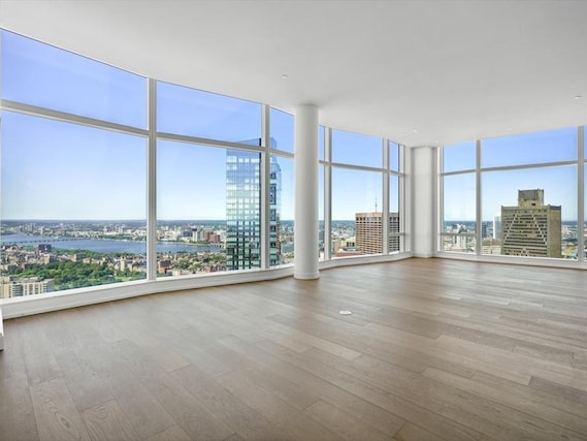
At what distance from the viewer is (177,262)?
5.32m

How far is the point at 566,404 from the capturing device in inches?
73.8

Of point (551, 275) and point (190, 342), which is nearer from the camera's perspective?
point (190, 342)

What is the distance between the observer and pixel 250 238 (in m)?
6.19

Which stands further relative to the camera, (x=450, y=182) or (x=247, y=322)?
(x=450, y=182)

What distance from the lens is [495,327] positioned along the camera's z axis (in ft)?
10.7

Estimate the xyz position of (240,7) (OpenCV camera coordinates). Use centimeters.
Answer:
(-53, -217, 321)

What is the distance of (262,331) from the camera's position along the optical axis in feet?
10.7

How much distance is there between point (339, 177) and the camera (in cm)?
794

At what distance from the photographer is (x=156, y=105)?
5.13 m

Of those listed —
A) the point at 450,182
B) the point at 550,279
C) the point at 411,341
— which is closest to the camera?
the point at 411,341

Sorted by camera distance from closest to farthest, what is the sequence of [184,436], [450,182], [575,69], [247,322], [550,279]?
1. [184,436]
2. [247,322]
3. [575,69]
4. [550,279]
5. [450,182]

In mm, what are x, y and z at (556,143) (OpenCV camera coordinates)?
(6756, -1987, 7749)

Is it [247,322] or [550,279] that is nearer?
[247,322]

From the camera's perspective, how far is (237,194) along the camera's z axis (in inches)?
237

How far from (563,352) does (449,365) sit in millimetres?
1138

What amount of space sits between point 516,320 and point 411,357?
1846mm

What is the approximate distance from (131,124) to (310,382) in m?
4.60

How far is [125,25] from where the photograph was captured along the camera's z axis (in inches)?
139

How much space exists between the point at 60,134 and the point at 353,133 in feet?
20.5

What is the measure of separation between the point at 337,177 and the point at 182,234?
4.14 meters

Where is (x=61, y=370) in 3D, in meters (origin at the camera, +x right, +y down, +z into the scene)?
(-1.78, 1.15, 2.47)

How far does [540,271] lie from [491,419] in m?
7.00
